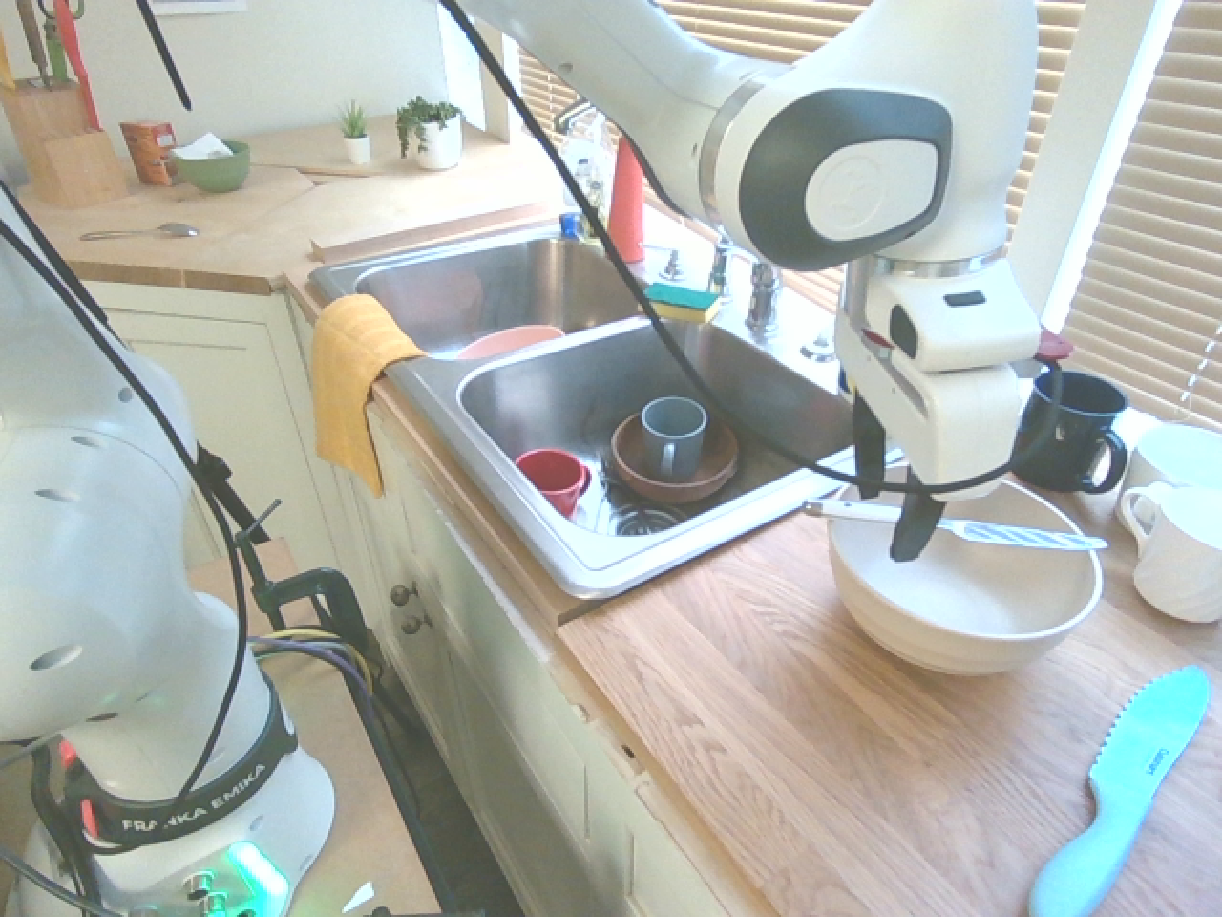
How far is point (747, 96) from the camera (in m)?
0.363
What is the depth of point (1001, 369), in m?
0.398
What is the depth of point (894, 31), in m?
0.348
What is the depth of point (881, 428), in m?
0.562
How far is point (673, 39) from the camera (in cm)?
41.3
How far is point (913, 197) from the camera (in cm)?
36.0
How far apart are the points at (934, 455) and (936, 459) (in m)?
0.002
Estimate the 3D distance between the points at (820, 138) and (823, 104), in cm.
1.6
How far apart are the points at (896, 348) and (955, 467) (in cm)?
7.5
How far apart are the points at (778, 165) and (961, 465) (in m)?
0.192
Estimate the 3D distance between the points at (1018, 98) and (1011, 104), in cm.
0.5
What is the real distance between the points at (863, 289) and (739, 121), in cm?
13.3
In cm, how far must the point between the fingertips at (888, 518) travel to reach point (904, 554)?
4.8
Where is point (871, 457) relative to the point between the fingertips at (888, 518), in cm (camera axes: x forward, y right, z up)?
1.6, -0.7, 4.6
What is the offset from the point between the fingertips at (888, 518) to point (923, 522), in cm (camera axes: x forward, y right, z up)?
-6.6, -0.2, 0.3
